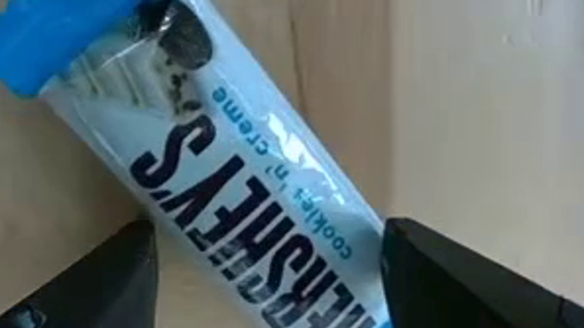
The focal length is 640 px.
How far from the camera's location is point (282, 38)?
103mm

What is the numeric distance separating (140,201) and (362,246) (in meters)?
0.036

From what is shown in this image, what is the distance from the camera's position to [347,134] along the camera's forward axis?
111 mm

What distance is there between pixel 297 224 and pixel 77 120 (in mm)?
36

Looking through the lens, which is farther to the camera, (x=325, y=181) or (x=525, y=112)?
(x=525, y=112)

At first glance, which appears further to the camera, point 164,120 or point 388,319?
point 388,319

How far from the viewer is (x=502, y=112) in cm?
12.0

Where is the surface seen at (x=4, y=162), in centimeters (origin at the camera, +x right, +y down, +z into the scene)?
(-4.3, 0.0, 9.2)

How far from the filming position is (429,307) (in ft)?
0.301

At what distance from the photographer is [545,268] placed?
131 mm

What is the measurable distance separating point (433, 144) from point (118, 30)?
0.060 metres

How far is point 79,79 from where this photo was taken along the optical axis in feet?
0.276

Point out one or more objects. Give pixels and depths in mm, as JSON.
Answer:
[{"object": "blue-and-white candy", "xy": [209, 218], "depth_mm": 94}]

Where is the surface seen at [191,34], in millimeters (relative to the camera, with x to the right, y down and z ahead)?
(-14, -18, 86)

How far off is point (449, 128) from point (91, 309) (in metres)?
0.072

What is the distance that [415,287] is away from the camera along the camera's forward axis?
0.096 metres

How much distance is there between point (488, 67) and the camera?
0.117 metres
